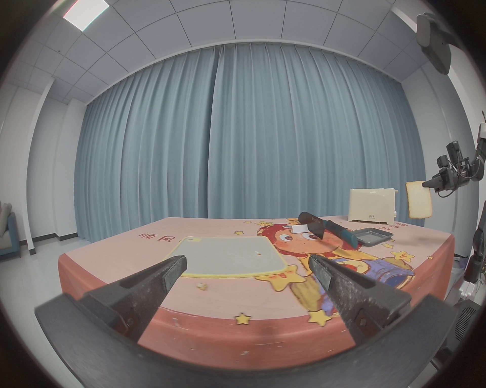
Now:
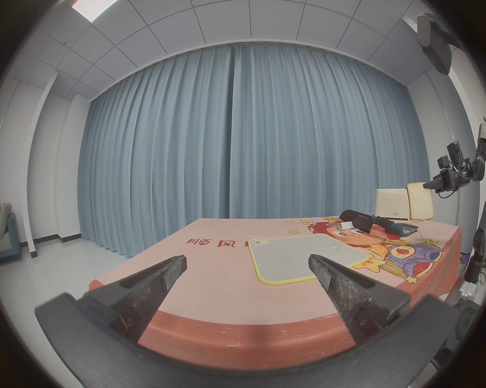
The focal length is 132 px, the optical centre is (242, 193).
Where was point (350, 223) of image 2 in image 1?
[305, 226]
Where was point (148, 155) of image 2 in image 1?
[136, 157]
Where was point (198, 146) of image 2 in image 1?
[180, 148]
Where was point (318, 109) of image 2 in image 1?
[300, 108]
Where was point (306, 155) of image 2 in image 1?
[285, 155]
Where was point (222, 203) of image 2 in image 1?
[202, 203]
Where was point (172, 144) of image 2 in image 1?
[157, 146]
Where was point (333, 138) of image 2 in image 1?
[315, 136]
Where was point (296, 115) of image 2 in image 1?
[276, 115]
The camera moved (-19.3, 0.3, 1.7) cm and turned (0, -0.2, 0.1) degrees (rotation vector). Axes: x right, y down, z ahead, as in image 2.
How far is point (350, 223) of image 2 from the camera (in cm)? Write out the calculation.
Match in image 1: (305, 226)
Lens distortion: too large to triangulate
Depth by eye ≈ 41.6 cm
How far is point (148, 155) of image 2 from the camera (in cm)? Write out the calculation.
Match in image 1: (136, 157)
Lens distortion: too large to triangulate
Depth by eye ≈ 123.9 cm
